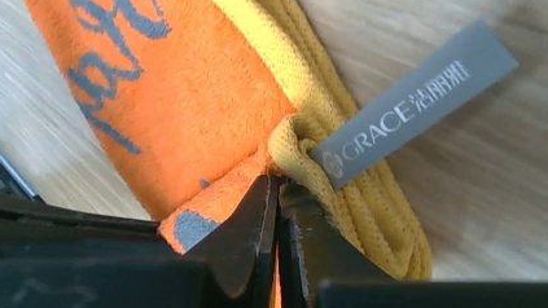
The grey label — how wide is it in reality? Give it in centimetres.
1.2 centimetres

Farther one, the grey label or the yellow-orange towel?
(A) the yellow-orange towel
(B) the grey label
A

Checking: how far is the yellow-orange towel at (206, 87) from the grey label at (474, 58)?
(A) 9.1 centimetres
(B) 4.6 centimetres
A

